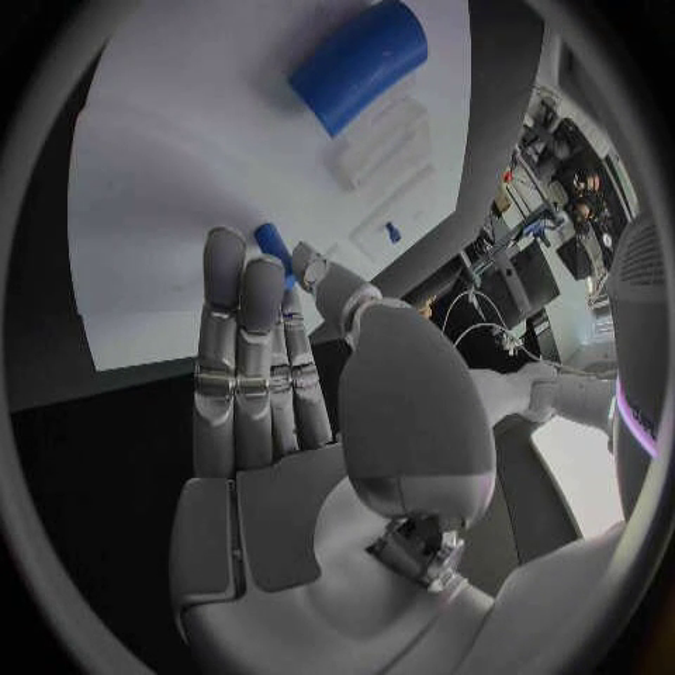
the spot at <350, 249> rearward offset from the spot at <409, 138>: 10.7 cm
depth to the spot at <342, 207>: 15.9 cm
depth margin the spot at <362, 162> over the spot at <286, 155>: 2.8 cm
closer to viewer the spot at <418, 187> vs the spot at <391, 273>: the spot at <418, 187>
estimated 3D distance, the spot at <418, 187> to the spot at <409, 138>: 6.5 cm
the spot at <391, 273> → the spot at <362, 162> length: 30.9 cm
